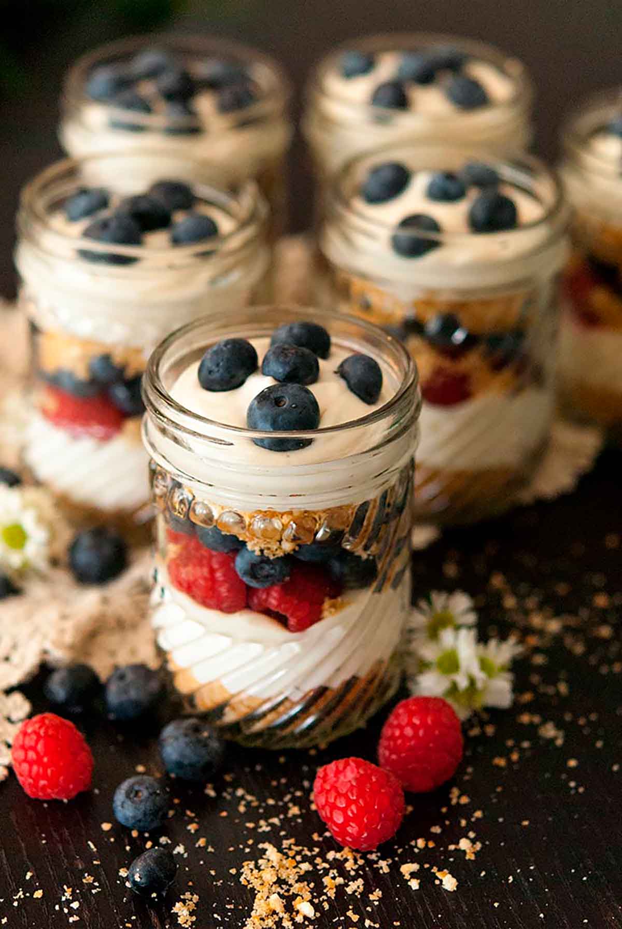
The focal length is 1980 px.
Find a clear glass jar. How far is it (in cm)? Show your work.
Pixel: (284, 522)
Edges: (277, 310), (292, 745)
Size in pixels = sqrt((292 - 277)^2 + (745 - 310)^2) = 435 px
Physical size: about 10.8 cm
Depth = focal length * physical size / size in pixels = 1980 * 10.8 / 435 = 49.2 cm
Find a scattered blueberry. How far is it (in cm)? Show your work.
Pixel: (283, 415)
Edges: (250, 428), (316, 400)
Size in pixels = sqrt((316 - 250)^2 + (428 - 400)^2) = 72 px
Physical size: about 1.7 cm
Depth = focal length * physical size / size in pixels = 1980 * 1.7 / 72 = 46.8 cm
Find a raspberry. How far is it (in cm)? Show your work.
Pixel: (358, 802)
Edges: (324, 765), (391, 837)
Size in pixels = sqrt((391 - 324)^2 + (837 - 765)^2) = 98 px
Physical size: about 2.4 cm
Depth = focal length * physical size / size in pixels = 1980 * 2.4 / 98 = 48.5 cm
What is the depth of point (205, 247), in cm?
55.9
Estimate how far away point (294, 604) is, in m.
0.482
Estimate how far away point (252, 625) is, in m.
0.489
